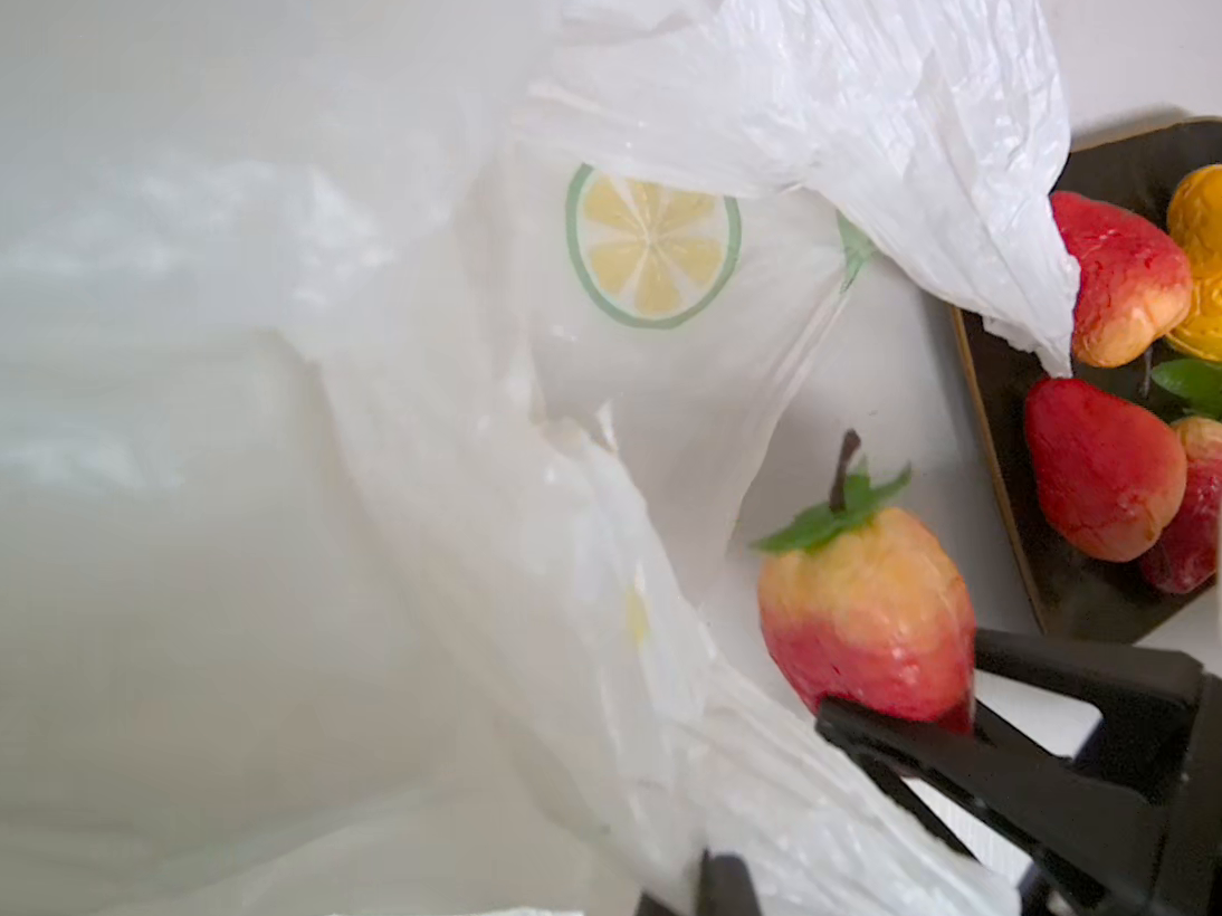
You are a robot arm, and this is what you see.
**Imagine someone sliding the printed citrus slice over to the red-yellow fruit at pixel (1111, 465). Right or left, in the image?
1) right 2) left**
1)

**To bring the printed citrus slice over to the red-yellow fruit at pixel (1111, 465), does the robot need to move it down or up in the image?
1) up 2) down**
2)

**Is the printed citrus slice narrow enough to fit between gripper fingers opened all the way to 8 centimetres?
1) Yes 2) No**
1)

